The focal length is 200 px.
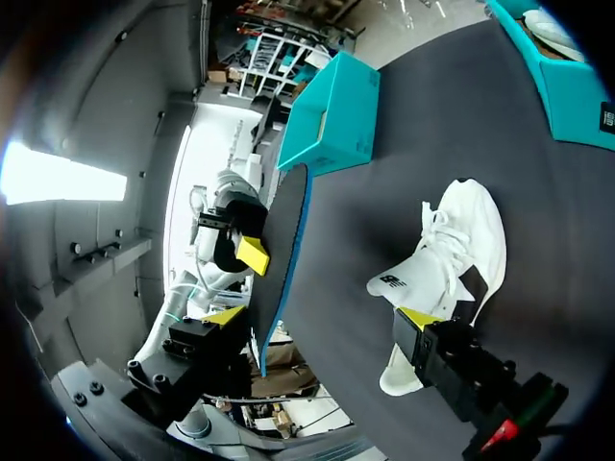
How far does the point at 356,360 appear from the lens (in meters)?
0.404

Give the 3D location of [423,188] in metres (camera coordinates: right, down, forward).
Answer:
(0.175, -0.083, 0.315)

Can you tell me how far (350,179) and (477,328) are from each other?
0.449 metres

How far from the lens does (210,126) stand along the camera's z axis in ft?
12.162

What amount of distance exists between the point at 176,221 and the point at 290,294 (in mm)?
4439

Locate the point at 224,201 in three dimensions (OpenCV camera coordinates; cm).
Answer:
(-14.6, -5.2, 27.2)

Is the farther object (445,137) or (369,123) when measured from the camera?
(369,123)

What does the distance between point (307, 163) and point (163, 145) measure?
4951 millimetres

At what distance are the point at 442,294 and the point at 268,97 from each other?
498.7 cm

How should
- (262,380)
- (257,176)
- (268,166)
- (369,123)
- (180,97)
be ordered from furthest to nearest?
(180,97)
(257,176)
(268,166)
(262,380)
(369,123)

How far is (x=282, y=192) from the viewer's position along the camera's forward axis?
0.613ft

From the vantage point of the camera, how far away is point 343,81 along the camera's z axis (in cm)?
37.7

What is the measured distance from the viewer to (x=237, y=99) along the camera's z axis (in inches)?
147.39

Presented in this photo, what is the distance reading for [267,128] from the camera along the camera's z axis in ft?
10.003

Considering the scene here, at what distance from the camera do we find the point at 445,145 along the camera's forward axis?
0.271 meters

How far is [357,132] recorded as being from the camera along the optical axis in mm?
417

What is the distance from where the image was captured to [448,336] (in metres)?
0.061

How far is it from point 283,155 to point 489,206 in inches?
26.71

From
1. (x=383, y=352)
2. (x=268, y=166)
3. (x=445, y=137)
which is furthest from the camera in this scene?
(x=268, y=166)

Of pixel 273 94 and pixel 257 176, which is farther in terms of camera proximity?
pixel 273 94

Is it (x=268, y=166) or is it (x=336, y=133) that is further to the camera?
(x=268, y=166)

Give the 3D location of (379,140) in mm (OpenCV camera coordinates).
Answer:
(132, -225, 425)

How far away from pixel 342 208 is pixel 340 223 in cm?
3.9
